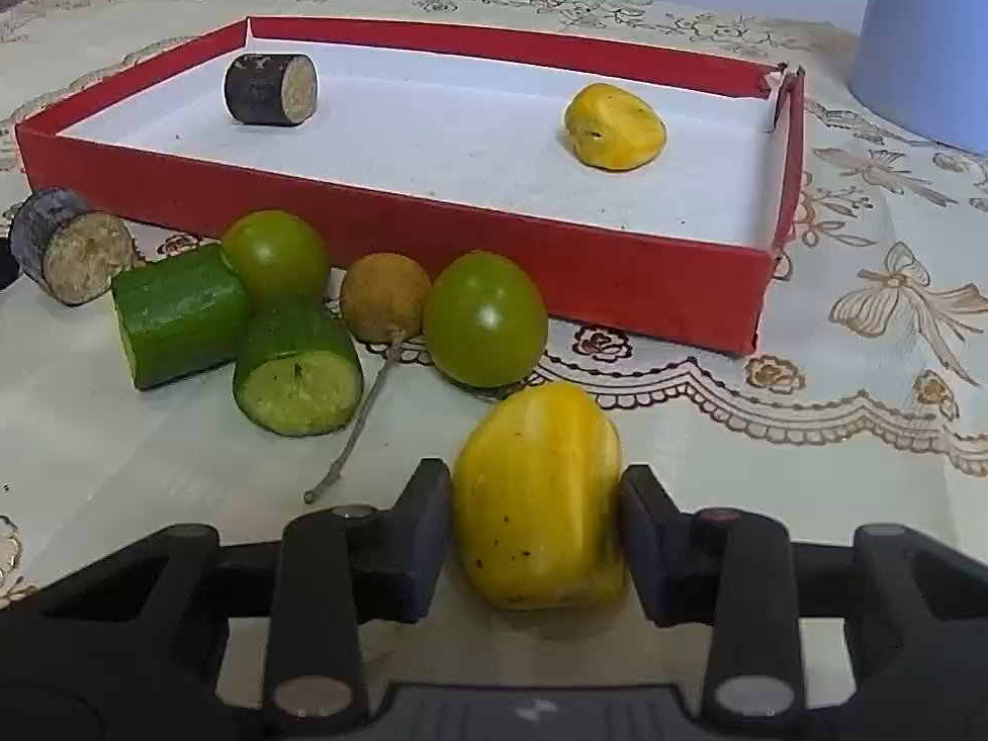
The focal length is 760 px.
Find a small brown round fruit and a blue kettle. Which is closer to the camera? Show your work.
Small brown round fruit: pixel (384, 288), depth ≈ 21.3 cm
Blue kettle: pixel (974, 55), depth ≈ 37.1 cm
Compare the depths: 21.3 < 37.1
Answer: small brown round fruit
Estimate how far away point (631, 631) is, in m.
0.140
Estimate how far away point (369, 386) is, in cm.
20.6
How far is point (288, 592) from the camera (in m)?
0.073
